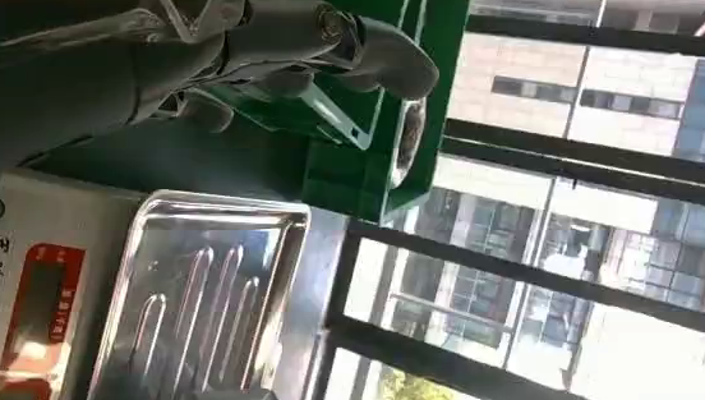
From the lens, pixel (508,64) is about 3.075 meters away.
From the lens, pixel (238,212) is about 0.399 meters away.
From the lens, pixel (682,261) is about 2.572 meters away.
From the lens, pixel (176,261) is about 0.351 meters away.
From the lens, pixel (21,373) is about 0.271 meters away.
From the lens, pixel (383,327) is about 2.994 meters away.
